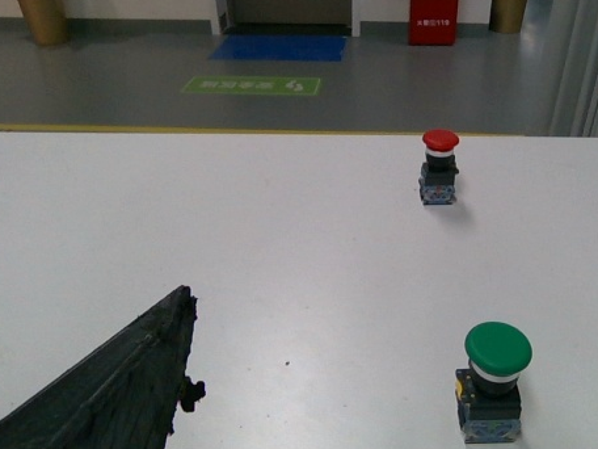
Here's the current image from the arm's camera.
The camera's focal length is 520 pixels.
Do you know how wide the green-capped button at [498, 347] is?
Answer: The green-capped button at [498, 347]: about 0.036 m.
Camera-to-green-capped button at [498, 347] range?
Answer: Maybe 0.291 m.
